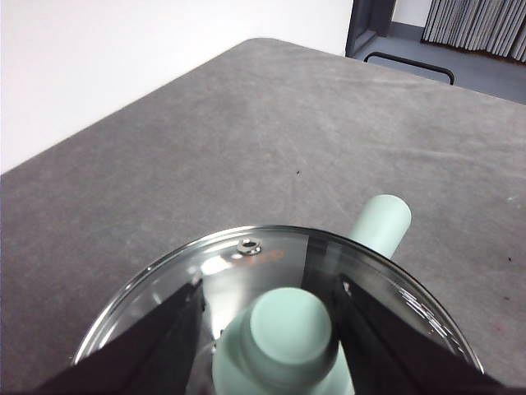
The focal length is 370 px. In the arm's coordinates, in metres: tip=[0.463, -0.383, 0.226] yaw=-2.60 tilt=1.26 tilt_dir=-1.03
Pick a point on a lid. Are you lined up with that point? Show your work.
Lid: pixel (245, 262)
Where the gripper would land if lowered straight down: (272, 288)
Gap right in the picture ≈ -0.014 m
Gap up in the picture ≈ 0.048 m
Picture right, in the arm's axes = (cos(yaw), sin(yaw)) = (cos(-2.60), sin(-2.60)) = (-0.857, -0.516)
Picture up, in the arm's axes = (-sin(yaw), cos(yaw)) = (0.516, -0.857)
Move = gap right × picture right + gap up × picture up = -0.014 × (-0.857, -0.516) + 0.048 × (0.516, -0.857) = (0.037, -0.034) m
Target = tip + move = (0.463, -0.383) + (0.037, -0.034) = (0.500, -0.417) m
Length of the move = √(0.037² + (-0.034)²) = 0.050 m
Lined up (within 0.02 m)? 0.050 ≥ 0.02, so no
